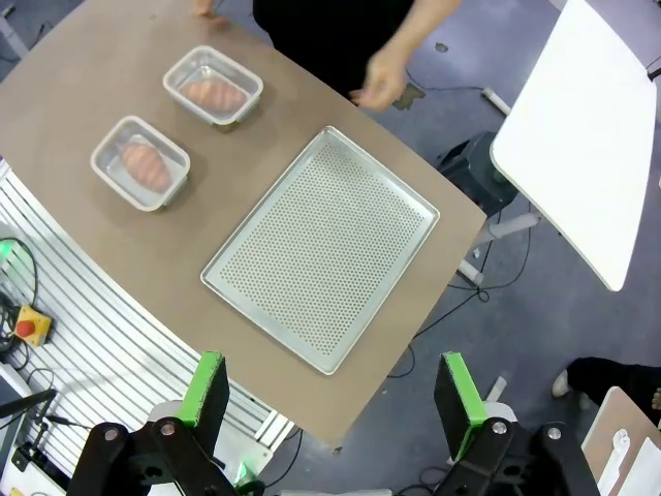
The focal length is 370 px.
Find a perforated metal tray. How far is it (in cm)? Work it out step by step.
Pixel: (317, 255)
Opposite edges: (262, 329), (386, 168)
Size in pixels = √((386 − 262)² + (329 − 168)²) = 203 px
Actual size ≈ 40.6 cm
Distance from the camera = focal length × actual size / size in pixels = 370 × 40.6 / 203 = 74.0 cm
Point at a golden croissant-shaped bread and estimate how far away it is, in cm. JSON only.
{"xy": [143, 162], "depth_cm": 66.4}
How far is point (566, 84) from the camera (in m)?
0.933
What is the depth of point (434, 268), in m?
0.754
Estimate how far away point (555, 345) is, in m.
1.786
